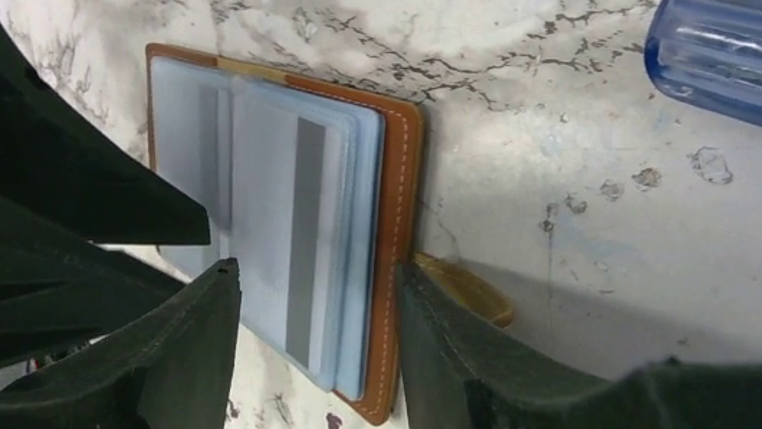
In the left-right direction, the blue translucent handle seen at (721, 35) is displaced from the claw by 0.063 metres right.
